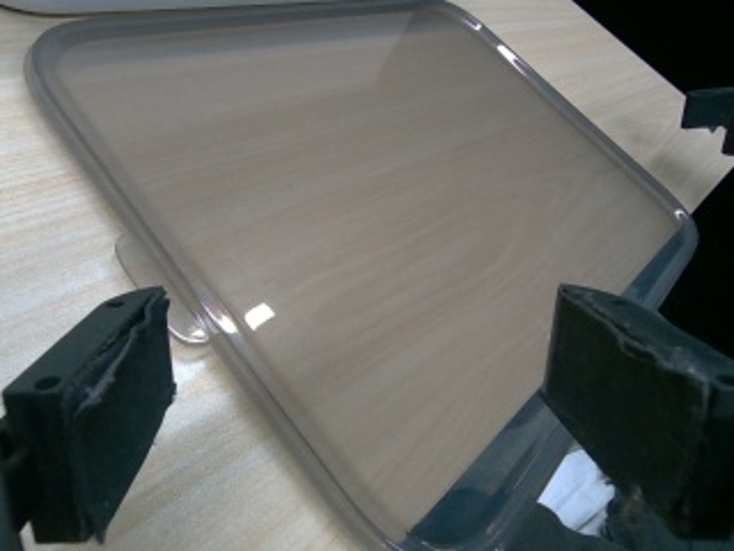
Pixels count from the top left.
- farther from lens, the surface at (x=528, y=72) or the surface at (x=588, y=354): The surface at (x=528, y=72)
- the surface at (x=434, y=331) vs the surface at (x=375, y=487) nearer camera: The surface at (x=375, y=487)
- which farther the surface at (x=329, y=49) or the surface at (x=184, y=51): The surface at (x=329, y=49)
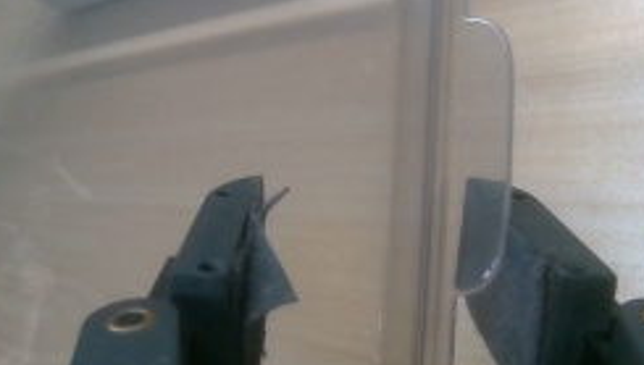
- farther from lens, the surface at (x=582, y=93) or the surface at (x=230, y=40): The surface at (x=230, y=40)
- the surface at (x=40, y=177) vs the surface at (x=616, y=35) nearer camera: The surface at (x=616, y=35)
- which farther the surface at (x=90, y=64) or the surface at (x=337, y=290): The surface at (x=90, y=64)
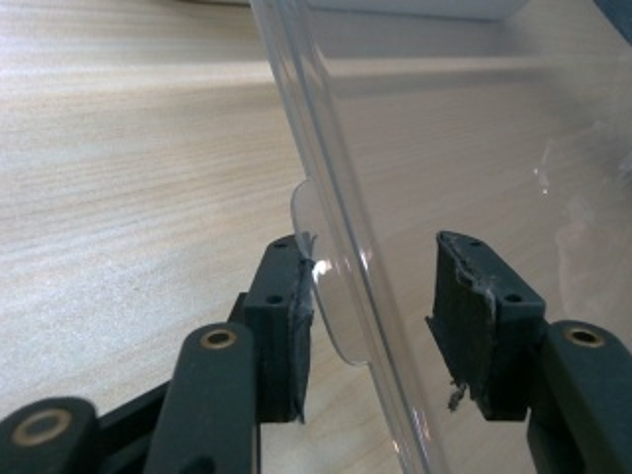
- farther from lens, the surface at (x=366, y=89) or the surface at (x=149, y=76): The surface at (x=366, y=89)
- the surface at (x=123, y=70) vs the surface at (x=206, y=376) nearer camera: The surface at (x=206, y=376)
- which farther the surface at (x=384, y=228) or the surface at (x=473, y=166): The surface at (x=473, y=166)
